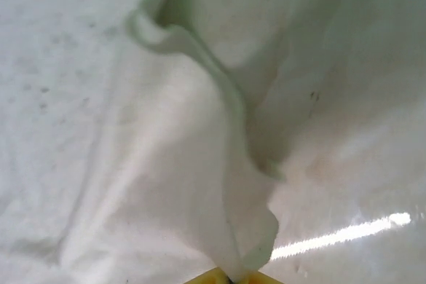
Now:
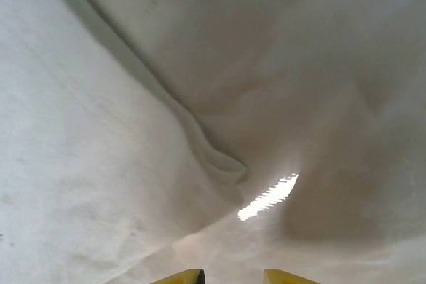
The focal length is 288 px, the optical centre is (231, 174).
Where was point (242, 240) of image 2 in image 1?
out of view
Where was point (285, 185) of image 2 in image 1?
out of view
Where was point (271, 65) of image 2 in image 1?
out of view
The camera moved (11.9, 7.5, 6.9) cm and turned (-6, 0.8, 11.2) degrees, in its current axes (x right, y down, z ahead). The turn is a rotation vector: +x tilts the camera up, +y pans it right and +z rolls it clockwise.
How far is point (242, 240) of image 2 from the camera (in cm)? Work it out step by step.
Same point in image 1: out of view, so can't triangulate
Depth by eye ≈ 10.6 cm
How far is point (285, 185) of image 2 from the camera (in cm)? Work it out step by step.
Same point in image 1: out of view, so can't triangulate
Depth by eye ≈ 8.6 cm
